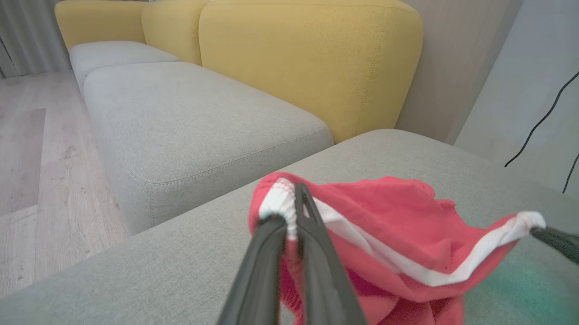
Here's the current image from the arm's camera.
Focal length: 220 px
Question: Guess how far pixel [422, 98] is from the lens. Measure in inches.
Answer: Around 31.2 in

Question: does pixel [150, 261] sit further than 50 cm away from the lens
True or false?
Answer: False

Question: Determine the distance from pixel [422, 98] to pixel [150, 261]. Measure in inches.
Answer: Around 36.2 in

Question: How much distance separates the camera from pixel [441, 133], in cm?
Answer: Around 79.0 cm

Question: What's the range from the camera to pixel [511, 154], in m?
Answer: Around 0.811 m

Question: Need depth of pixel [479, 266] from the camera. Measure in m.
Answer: Around 0.181 m

